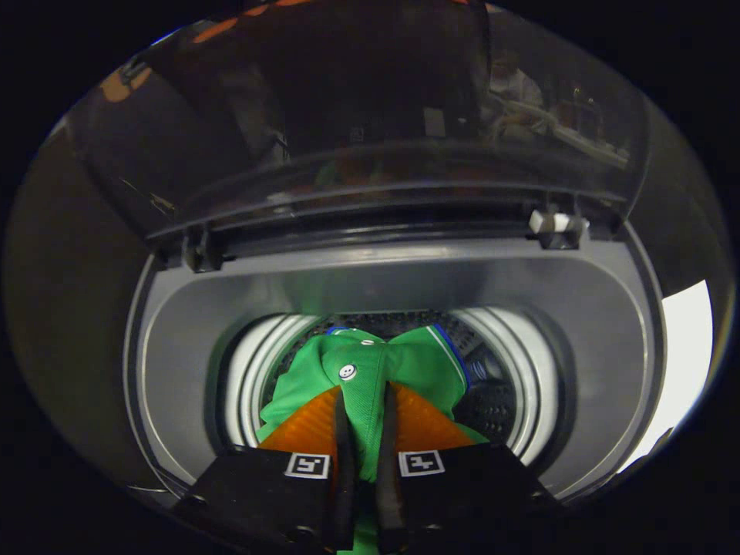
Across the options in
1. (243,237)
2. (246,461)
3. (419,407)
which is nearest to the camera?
(246,461)

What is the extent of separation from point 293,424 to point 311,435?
1.3 cm

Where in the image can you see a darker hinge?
(201, 250)

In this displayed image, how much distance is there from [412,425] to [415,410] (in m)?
0.013

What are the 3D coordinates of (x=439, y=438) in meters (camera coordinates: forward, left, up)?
(0.082, -0.030, -0.077)

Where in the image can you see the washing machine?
[398, 285]

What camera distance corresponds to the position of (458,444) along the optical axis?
7.6cm

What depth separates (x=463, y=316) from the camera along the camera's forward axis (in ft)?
0.725

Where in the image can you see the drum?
[521, 378]

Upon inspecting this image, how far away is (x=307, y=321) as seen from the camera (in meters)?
0.242

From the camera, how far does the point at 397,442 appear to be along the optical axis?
82 mm

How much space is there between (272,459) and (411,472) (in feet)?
0.160

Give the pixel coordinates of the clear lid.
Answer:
[359, 116]

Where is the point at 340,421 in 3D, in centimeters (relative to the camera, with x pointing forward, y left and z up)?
(9.9, 1.4, -7.7)

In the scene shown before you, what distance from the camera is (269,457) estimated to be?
0.202 ft

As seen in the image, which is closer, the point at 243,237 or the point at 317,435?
the point at 317,435

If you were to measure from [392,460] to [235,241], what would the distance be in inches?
7.22

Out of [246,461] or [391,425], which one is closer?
[246,461]

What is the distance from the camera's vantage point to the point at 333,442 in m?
0.083

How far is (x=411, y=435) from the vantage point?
3.40 inches

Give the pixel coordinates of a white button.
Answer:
(348, 372)

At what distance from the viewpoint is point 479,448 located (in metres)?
0.066
